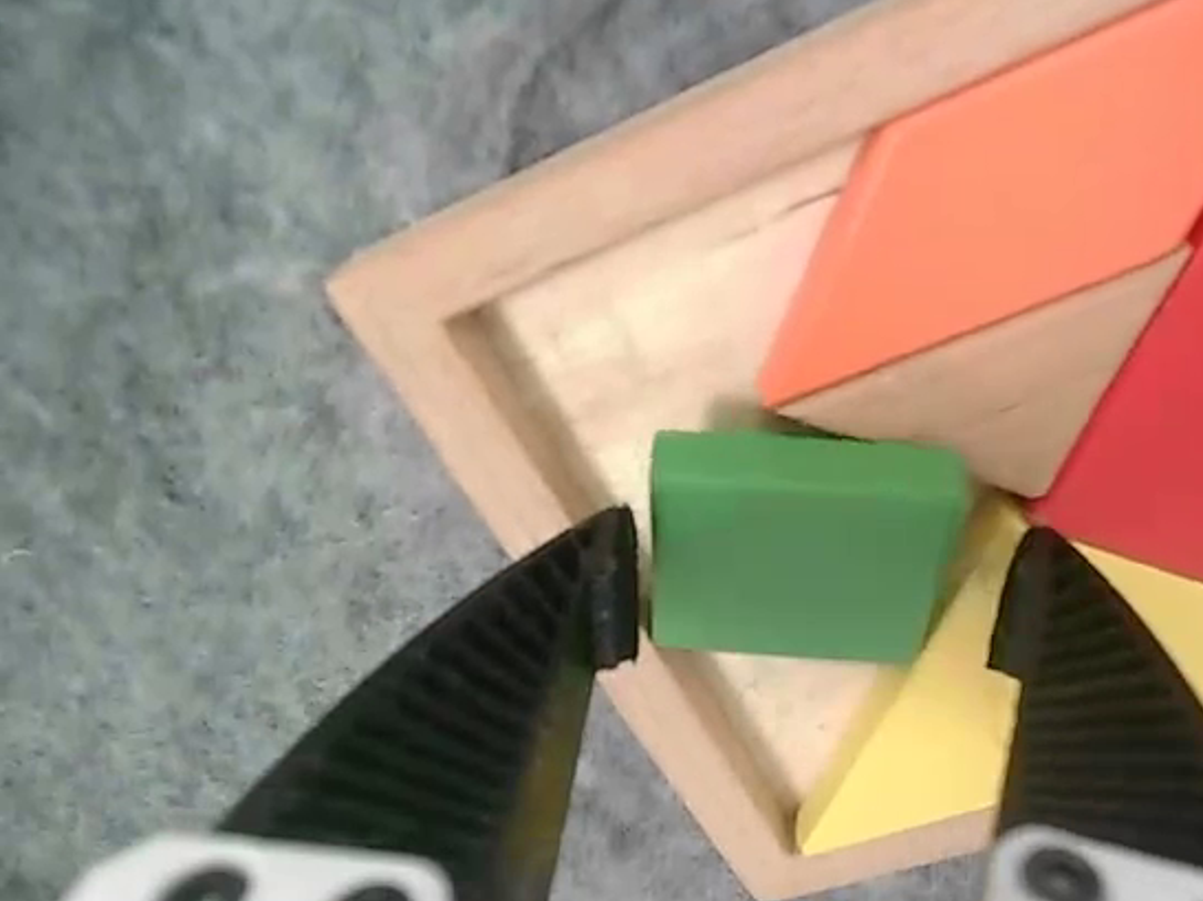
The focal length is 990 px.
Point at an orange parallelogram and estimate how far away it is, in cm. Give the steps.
Location: (1014, 190)
Endpoints: (1029, 62), (1123, 274)
Span in the image = √((1123 - 1029)² + (274 - 62)²) = 232 px
Real span ≈ 2.5 cm
Distance = focal length · real span / span in the image = 990 · 2.5 / 232 = 10.7 cm
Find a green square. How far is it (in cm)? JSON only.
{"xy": [809, 538], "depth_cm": 11.6}
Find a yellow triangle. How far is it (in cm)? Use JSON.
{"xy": [930, 739], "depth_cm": 14.1}
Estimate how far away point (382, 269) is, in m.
0.11
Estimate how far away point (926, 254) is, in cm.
10.7
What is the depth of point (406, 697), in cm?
9.3
